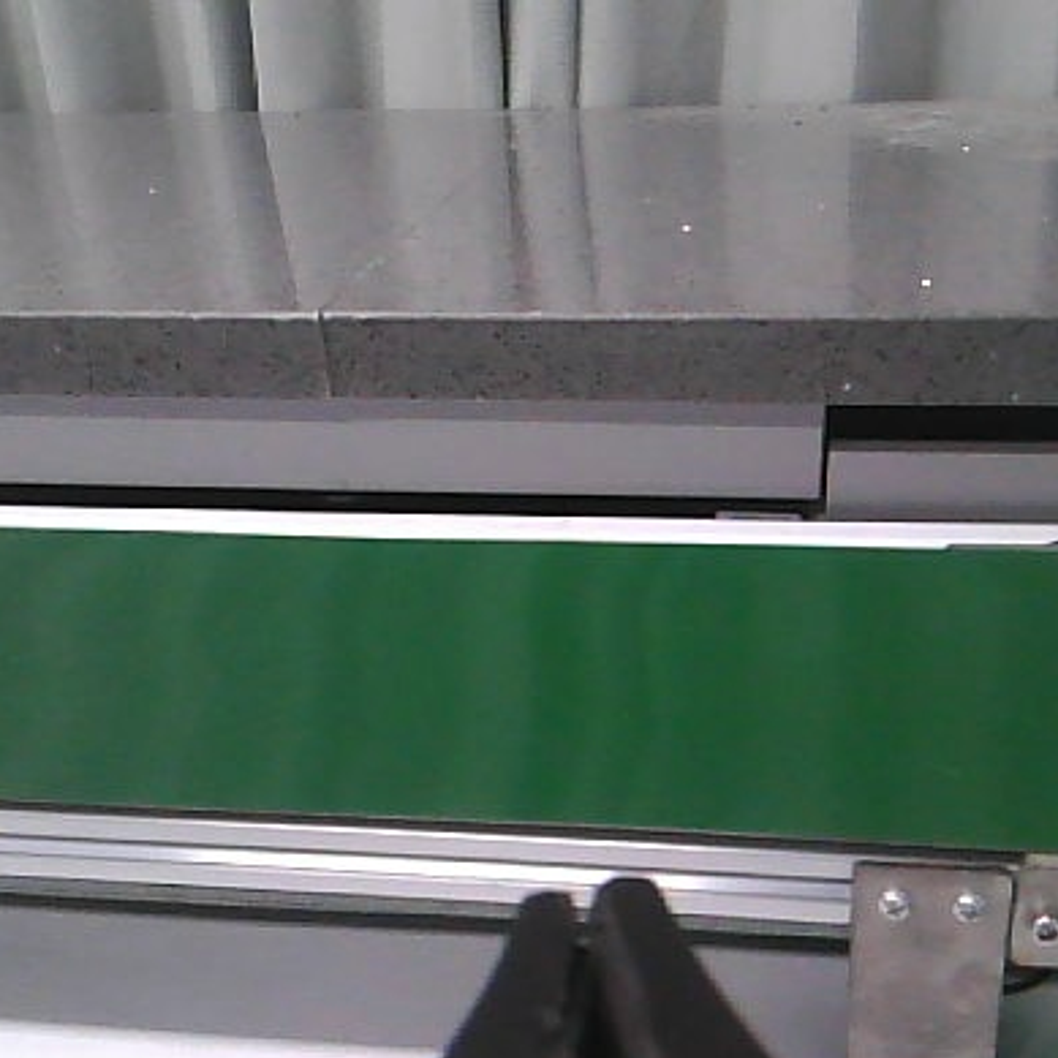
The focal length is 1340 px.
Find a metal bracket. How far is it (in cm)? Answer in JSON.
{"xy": [926, 923], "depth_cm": 29.8}
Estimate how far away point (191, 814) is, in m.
0.32
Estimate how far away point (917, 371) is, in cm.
57.0
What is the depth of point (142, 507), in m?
0.66
